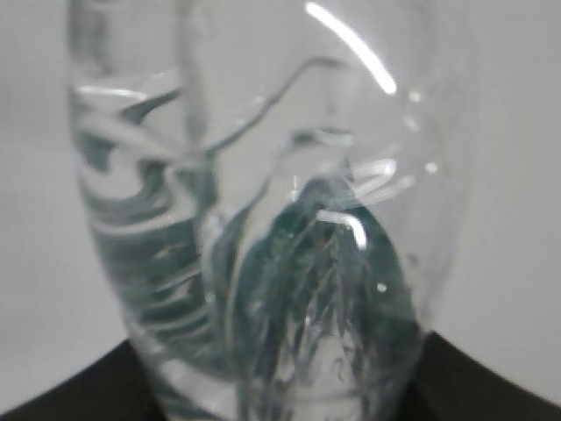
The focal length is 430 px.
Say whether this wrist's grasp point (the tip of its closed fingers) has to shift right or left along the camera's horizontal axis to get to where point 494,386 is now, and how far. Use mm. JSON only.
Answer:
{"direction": "right", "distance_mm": 34}

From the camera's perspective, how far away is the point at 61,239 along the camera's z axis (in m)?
0.38

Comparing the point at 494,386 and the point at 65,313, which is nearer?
the point at 494,386

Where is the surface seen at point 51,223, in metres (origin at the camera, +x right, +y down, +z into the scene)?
(-0.196, 0.024, 0.368)

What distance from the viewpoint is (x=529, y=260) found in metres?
0.33

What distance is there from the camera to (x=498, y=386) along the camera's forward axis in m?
0.07

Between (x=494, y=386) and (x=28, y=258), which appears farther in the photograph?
(x=28, y=258)

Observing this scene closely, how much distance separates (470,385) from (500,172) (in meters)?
0.31

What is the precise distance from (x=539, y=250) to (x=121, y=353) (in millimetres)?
336

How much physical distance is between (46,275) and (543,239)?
1.310 ft

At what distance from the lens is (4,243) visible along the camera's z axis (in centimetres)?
32.9

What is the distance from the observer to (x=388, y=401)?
8.0cm

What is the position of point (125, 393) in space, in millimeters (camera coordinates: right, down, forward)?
(-23, 30, 65)

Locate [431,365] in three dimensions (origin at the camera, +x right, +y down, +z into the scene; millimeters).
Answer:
(25, 29, 73)

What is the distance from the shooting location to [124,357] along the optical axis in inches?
3.00

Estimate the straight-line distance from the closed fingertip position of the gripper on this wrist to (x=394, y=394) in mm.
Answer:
51

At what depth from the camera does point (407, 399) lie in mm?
69

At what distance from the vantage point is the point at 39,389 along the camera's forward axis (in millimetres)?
364

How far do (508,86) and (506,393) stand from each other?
1.098 ft

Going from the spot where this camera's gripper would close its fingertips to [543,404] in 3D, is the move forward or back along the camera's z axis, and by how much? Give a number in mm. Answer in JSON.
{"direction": "back", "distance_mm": 60}

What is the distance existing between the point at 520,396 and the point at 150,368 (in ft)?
0.19

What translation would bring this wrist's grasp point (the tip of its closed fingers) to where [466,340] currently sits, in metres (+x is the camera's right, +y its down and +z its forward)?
(0.147, 0.090, 0.223)

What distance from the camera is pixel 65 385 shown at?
67mm

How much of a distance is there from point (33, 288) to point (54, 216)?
0.199 feet

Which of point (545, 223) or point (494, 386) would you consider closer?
point (494, 386)
